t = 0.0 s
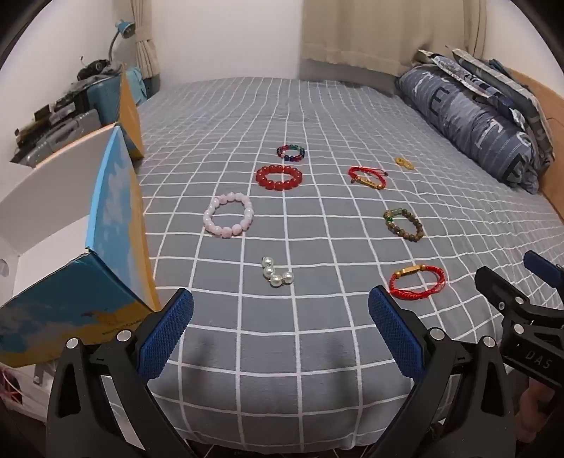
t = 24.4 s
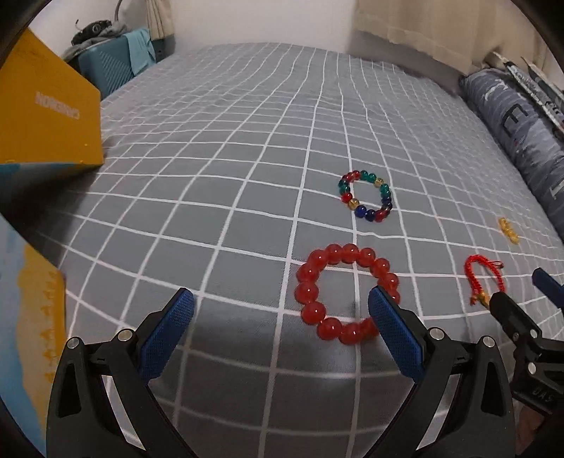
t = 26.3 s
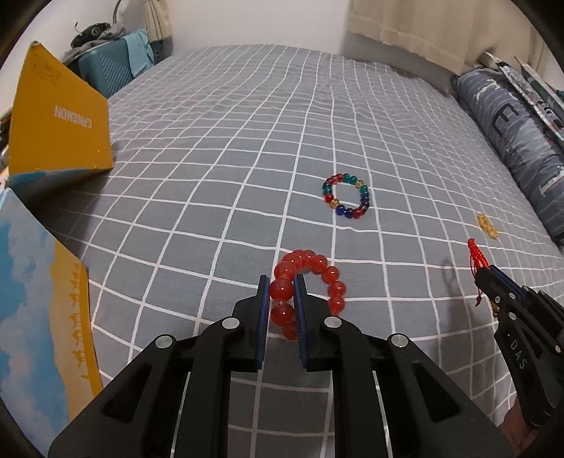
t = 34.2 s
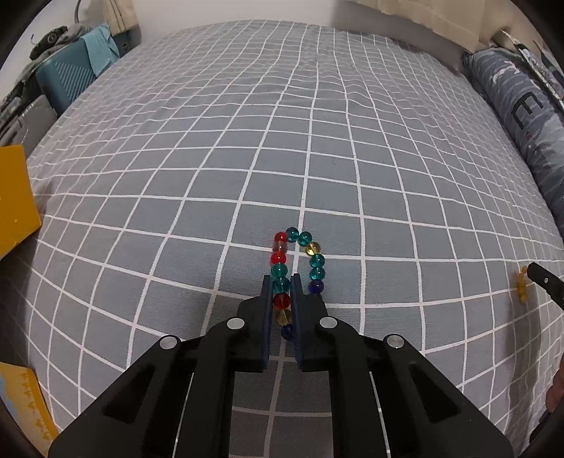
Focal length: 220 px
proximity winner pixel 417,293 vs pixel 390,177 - Pixel 417,293.
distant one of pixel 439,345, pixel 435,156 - Pixel 435,156.
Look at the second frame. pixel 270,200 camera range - 0.182m.
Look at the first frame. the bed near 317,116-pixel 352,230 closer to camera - Pixel 352,230.
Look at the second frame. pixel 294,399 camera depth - 0.091m.
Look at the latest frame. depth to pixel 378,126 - 0.254m.
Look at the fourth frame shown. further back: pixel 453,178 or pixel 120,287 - Pixel 453,178.
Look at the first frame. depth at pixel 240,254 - 0.229m.
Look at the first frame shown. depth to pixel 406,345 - 0.066m.
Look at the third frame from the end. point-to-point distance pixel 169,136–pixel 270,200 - 0.200m.
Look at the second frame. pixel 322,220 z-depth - 0.172m.
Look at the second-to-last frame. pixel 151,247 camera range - 0.173m.
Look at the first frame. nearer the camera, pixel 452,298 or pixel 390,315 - Pixel 390,315.
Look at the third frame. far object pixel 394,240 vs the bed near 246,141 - The bed near 246,141.
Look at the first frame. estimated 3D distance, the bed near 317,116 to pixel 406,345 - 0.735m.
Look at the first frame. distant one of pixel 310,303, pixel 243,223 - Pixel 243,223.
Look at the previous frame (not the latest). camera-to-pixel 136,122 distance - 0.351m.
